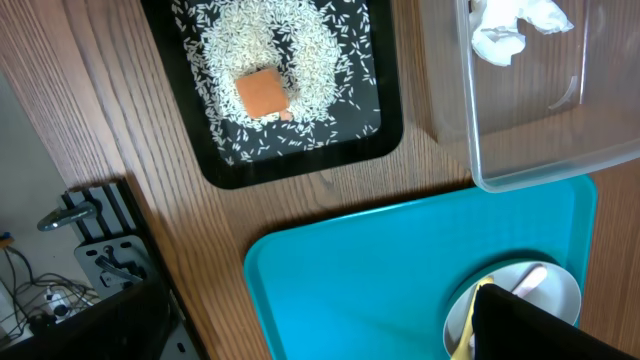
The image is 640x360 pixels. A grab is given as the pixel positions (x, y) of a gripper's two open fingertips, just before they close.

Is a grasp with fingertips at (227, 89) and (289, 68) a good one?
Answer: Yes

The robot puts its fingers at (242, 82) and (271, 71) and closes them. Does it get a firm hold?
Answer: No

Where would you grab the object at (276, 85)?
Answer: [[234, 103], [293, 81]]

